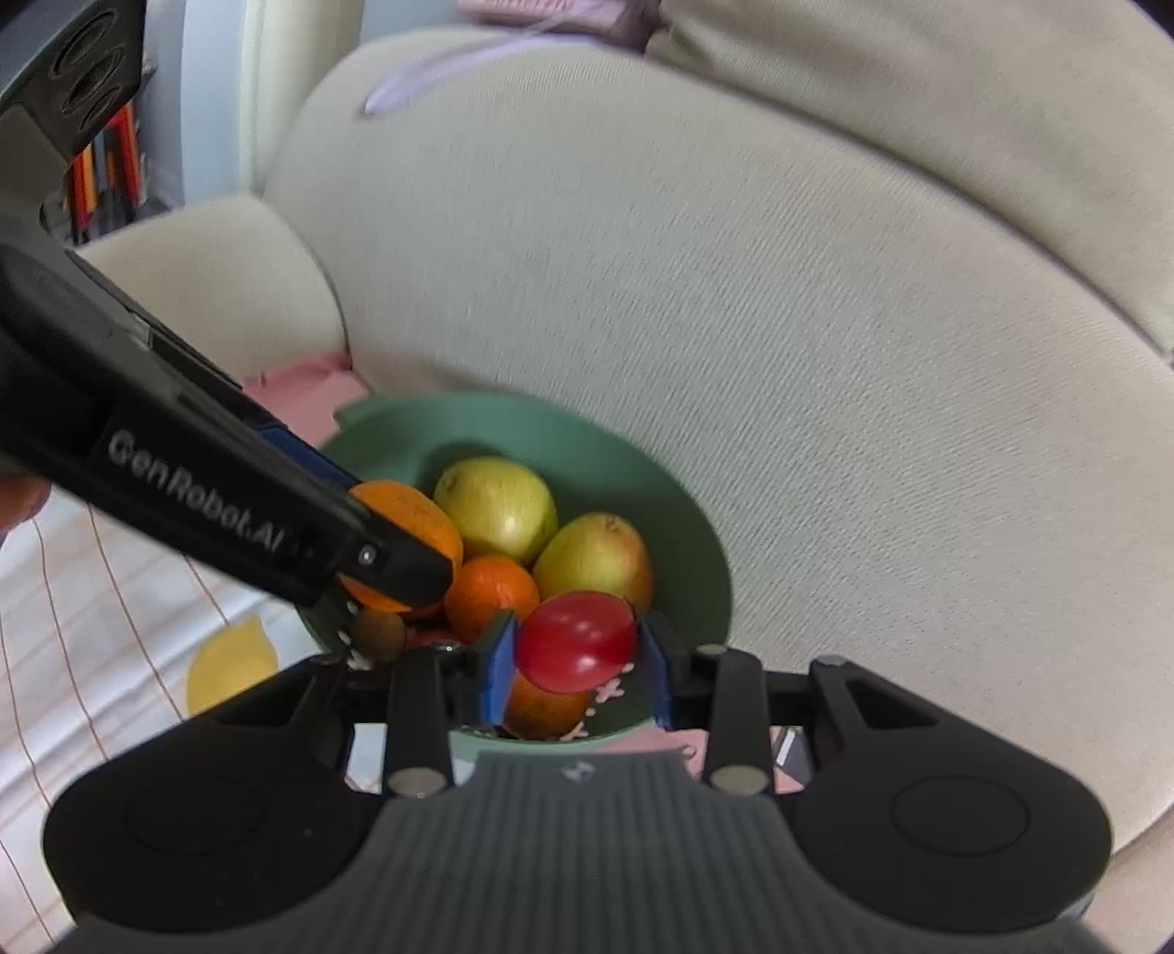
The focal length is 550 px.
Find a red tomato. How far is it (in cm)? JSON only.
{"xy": [577, 641], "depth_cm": 11.7}
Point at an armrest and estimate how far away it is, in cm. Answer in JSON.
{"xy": [218, 269], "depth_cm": 35.0}
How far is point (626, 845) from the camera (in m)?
0.04
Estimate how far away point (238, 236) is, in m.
0.38
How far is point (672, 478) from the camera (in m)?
0.26
